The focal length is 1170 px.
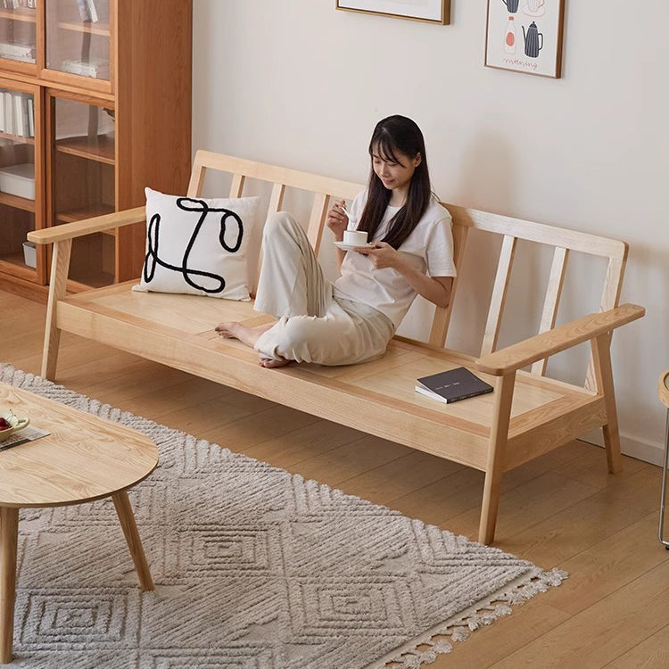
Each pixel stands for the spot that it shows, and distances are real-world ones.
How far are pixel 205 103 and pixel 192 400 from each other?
122cm

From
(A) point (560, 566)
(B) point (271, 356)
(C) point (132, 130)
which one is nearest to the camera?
(A) point (560, 566)

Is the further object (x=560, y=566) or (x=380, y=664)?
(x=560, y=566)

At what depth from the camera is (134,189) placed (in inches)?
168

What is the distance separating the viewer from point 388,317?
11.4 feet

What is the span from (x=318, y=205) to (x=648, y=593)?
173 centimetres

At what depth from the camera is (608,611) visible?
8.62ft

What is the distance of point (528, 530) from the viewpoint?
3.00 m

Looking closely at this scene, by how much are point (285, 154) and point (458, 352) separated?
3.55ft

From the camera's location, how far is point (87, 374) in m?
3.96

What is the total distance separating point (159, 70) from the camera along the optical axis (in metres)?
4.22

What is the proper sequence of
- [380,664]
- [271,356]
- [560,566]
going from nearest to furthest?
1. [380,664]
2. [560,566]
3. [271,356]

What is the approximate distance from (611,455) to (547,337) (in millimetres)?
521

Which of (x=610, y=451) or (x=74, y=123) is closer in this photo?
(x=610, y=451)

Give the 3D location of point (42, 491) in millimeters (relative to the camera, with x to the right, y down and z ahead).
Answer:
(-583, 312, 2332)

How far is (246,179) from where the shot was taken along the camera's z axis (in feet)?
14.2

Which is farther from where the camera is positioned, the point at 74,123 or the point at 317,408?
the point at 74,123

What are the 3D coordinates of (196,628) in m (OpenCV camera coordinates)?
(-0.29, 0.62, 2.48)

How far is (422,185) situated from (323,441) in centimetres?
81

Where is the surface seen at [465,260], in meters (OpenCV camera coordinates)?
(0.42, -0.24, 3.74)

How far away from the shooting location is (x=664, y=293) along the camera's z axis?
3318mm

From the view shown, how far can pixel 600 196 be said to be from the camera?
3379 mm

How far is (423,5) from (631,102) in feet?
2.45
